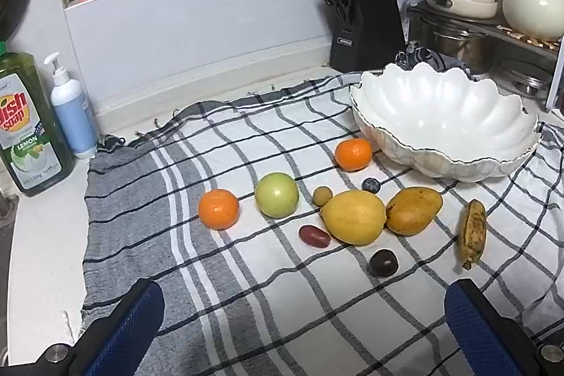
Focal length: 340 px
If the image were flipped left-to-right, on which side of the dish-soap bottle at pixel column 23, row 124 would the green apple be, left or right? Answer: left
The arm nudges the green apple directly toward the dish-soap bottle at pixel column 23, row 124. In which image direction does the green apple move, left or right? Answer: left
After turning the picture upside down, would the lemon end up nearer the bottom edge than the dish-soap bottle at pixel column 23, row 124? Answer: no
